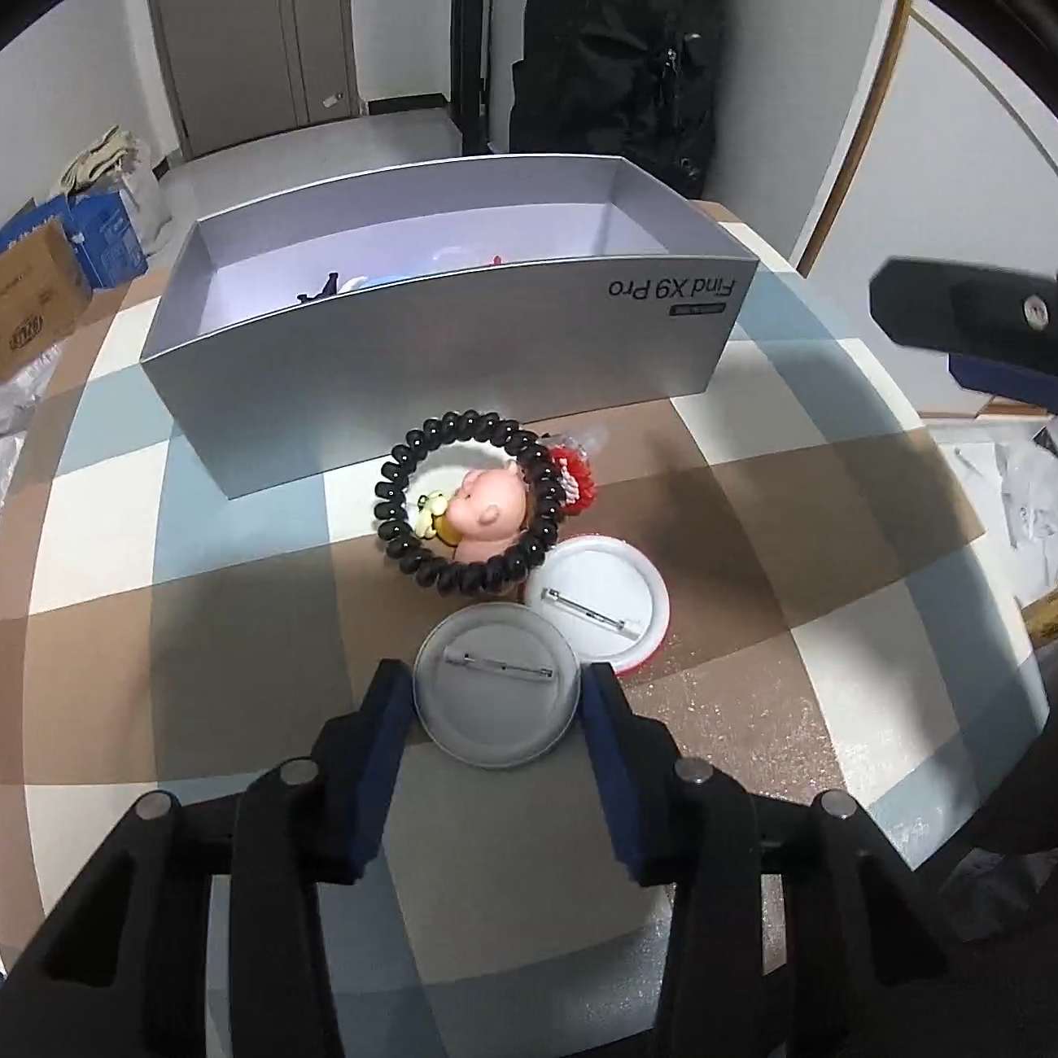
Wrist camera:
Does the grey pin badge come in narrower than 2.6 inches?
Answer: Yep.
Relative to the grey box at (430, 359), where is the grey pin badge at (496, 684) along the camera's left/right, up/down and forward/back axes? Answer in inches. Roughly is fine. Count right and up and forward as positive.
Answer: 1, -3, 0
